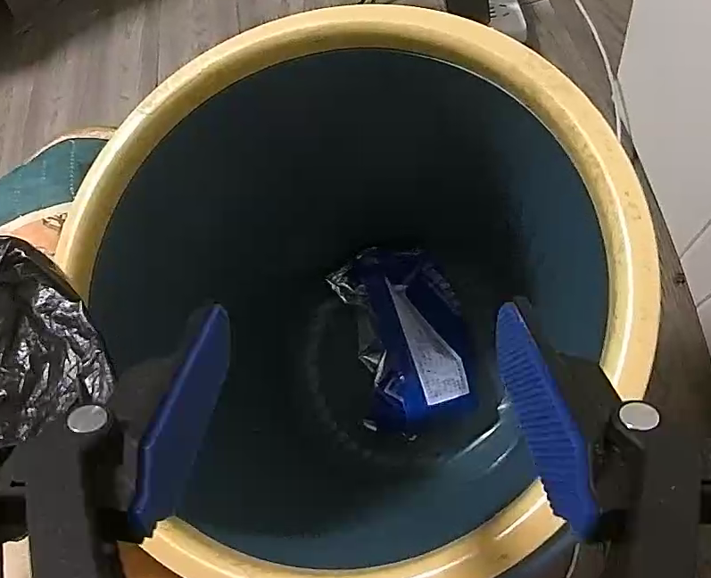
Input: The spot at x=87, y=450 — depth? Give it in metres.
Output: Approximately 0.071m
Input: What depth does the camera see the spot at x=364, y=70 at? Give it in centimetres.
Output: Approximately 25.0cm
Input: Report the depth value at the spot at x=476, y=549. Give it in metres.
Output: Approximately 0.166m
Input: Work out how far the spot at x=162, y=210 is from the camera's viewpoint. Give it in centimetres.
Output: Approximately 27.5cm
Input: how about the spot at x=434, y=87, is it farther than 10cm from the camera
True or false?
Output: True
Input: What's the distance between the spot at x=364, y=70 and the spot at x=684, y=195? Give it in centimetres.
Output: Approximately 27.6cm
